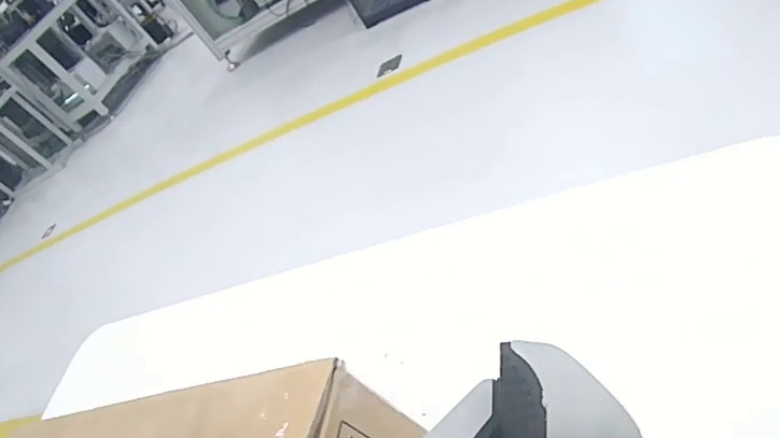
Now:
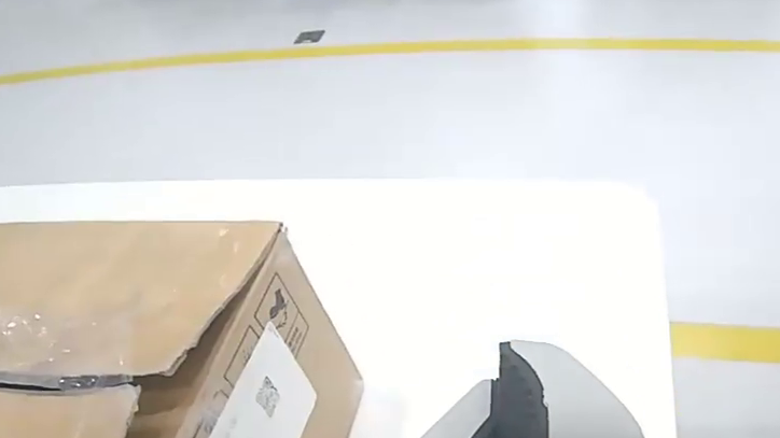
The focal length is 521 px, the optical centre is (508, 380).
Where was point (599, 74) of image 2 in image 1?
out of view
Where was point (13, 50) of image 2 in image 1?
[155, 161]
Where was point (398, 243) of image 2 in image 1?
[506, 290]
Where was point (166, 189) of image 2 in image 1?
[273, 283]
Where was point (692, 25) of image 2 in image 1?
out of view
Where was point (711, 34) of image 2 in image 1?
out of view
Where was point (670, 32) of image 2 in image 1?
out of view
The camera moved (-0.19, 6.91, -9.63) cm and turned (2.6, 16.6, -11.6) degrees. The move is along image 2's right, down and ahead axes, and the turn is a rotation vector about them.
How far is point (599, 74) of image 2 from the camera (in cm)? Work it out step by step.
In image 1: out of view, so can't triangulate
Estimated depth ~ 184.9 cm
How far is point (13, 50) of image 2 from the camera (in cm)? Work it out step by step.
In image 1: (155, 161)
Lens distortion: too large to triangulate
Estimated depth ~ 241.9 cm
